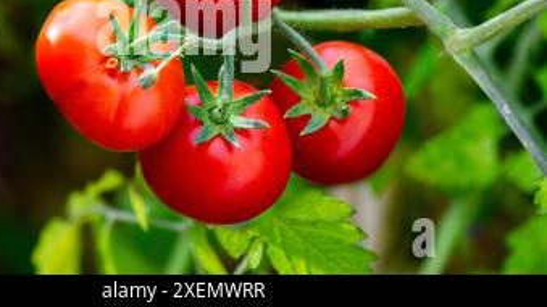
Q1. Measure the straight-line distance from the cluster of tomatoes at column 223, row 113 to the ripe red tomato at column 104, row 76. Report lengths in cm. No need to be exact. Digits only.
A1. 5

Q2. what's the real distance the small green leaflet at column 302, row 238 to the tomato with green calyx at column 221, row 154
Report lengths in cm. No need to be exact. Digits only.
A2. 8

Q3. How far is the ripe red tomato at column 104, row 76 from me, looking through this camera in cm? No need to be exact. Digits only.
A3. 67

